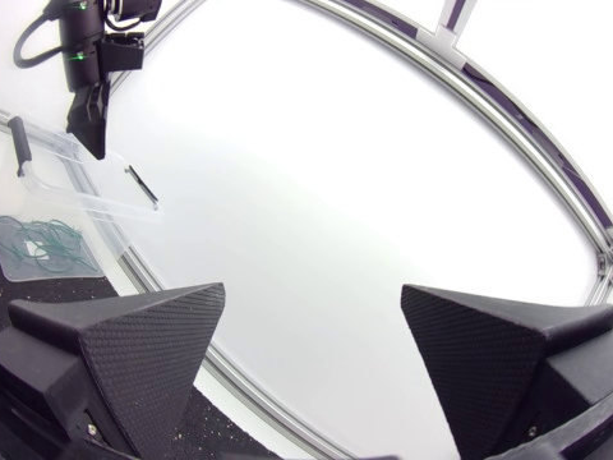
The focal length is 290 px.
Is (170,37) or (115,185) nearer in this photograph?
(115,185)

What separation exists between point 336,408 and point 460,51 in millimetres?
754

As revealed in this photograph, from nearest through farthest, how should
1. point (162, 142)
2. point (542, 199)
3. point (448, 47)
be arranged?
point (448, 47) < point (542, 199) < point (162, 142)

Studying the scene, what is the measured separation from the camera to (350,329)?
1.698ft

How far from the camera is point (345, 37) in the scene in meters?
0.567

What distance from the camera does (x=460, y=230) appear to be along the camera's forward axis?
50.3cm

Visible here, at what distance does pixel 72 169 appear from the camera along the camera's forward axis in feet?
1.265

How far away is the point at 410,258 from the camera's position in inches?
20.22

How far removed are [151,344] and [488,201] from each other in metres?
0.600

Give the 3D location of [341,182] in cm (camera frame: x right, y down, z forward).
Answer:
(6.6, -9.1, 54.3)

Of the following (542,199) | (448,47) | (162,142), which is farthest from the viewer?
(162,142)

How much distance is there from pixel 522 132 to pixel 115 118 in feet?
3.294

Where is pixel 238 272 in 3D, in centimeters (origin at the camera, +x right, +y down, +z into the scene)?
(-13.4, 8.4, 55.5)

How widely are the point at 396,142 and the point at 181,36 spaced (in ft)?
2.163

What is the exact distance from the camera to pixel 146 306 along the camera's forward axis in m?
0.058

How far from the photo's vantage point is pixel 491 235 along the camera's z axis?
1.616 feet

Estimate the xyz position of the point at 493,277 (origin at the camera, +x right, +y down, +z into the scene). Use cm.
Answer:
(36.8, 10.0, 48.5)

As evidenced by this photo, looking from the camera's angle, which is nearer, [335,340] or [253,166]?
[335,340]

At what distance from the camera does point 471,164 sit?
0.508 meters

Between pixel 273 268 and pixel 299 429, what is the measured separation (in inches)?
12.90

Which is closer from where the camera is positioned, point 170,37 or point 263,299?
point 263,299

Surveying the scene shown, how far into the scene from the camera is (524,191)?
0.485 metres

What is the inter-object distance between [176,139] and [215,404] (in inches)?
21.89
